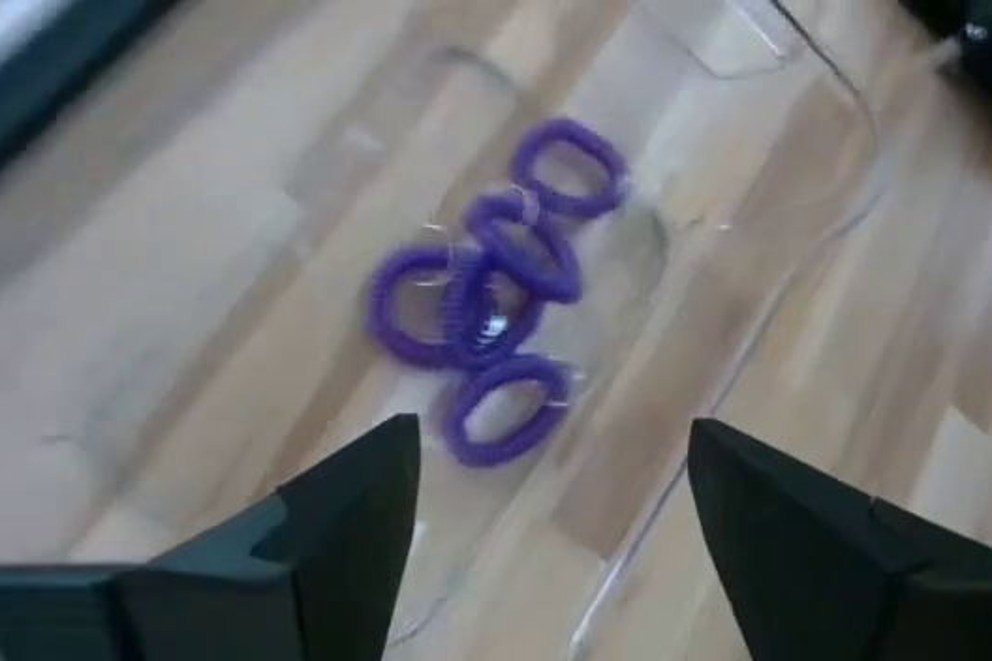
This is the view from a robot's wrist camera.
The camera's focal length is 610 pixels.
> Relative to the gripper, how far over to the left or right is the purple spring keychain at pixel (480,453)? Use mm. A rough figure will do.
24 mm to the left
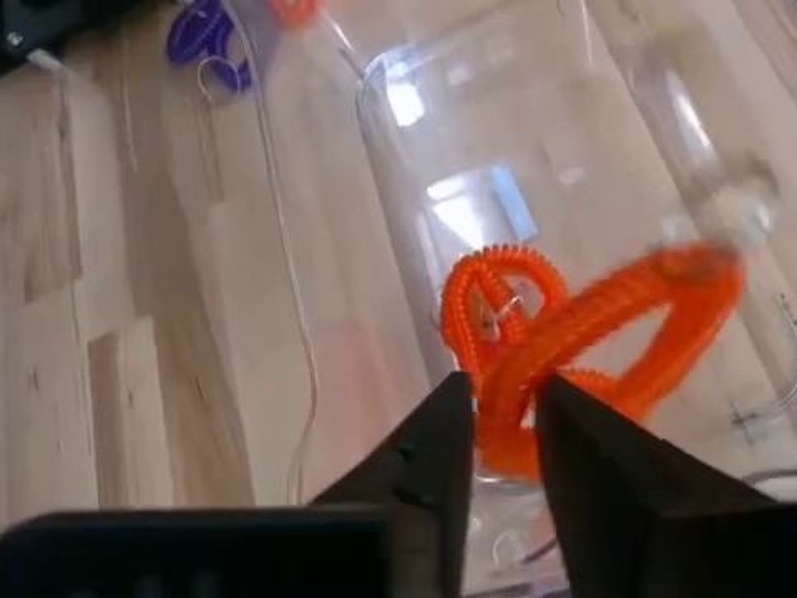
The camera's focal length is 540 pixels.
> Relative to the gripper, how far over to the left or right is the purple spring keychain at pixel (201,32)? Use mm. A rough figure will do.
162 mm to the left
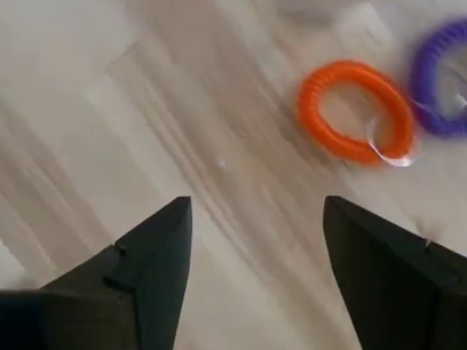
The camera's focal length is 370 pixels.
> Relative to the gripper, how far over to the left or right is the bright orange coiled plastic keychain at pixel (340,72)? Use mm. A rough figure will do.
42 mm to the right
